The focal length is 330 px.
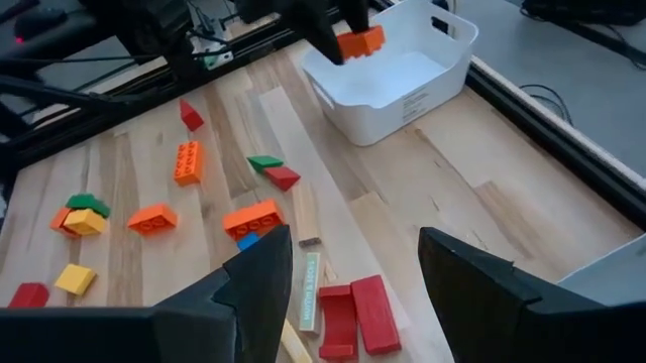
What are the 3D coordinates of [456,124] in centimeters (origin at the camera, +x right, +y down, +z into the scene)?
(16.7, -7.7, 42.3)

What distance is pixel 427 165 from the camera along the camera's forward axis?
1.303 ft

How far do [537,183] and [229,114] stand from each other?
0.452 m

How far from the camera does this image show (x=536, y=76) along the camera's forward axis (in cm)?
158.4

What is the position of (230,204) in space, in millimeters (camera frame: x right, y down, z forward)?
(-129, 27, 435)

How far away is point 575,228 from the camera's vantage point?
0.315m

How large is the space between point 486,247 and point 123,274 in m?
0.427

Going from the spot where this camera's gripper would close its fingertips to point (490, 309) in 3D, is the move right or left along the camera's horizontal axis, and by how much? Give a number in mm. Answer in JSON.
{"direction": "right", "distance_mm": 23}

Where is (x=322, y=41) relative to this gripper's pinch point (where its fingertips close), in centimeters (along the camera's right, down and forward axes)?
(-1.6, -15.9, 21.3)

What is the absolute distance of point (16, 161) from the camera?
59.2 cm

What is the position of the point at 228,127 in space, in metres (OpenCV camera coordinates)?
(-0.160, -0.091, 0.528)

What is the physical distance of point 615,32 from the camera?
64.31 inches

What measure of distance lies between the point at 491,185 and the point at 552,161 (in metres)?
0.074

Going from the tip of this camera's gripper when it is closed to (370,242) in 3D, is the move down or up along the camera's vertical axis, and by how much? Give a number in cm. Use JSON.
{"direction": "down", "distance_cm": 4.6}

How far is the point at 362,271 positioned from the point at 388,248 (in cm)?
3.7

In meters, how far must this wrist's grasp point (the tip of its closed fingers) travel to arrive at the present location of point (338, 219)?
0.275

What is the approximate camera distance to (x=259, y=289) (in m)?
0.071

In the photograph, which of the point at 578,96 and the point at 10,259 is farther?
the point at 578,96

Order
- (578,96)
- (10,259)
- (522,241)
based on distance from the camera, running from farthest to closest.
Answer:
(578,96)
(10,259)
(522,241)

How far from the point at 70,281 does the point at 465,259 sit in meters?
0.483

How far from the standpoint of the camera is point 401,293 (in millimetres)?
319

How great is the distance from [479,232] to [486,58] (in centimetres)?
172.1

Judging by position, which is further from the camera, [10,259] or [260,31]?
[260,31]

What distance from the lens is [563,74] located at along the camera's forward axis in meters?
1.553

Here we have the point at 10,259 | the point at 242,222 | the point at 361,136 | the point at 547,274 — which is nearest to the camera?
the point at 547,274

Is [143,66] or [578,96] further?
[578,96]

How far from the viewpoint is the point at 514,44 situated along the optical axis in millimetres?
1751
